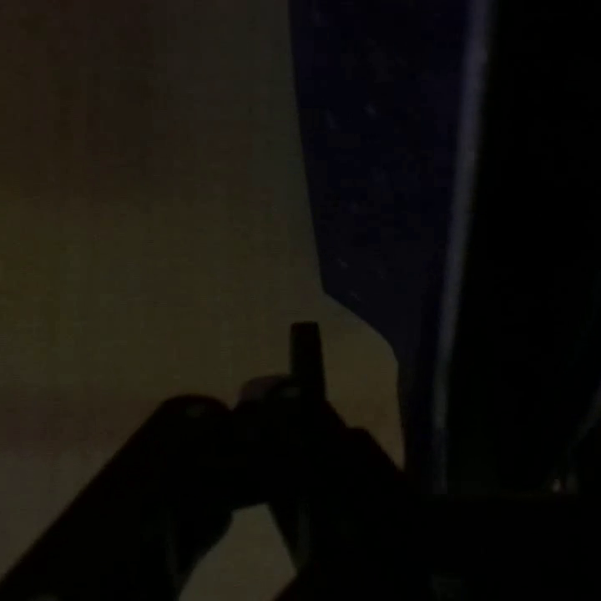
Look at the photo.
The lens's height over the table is 7.4 inches.
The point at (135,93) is 0.0 inches above the table.
